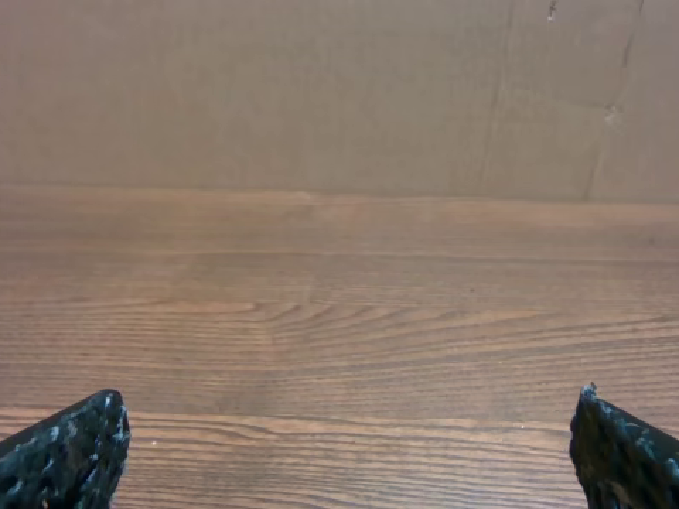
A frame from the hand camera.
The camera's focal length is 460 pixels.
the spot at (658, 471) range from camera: 0.07 m
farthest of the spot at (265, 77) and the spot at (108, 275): the spot at (265, 77)
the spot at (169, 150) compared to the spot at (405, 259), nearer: the spot at (405, 259)
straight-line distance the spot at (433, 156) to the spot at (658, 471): 0.56 m
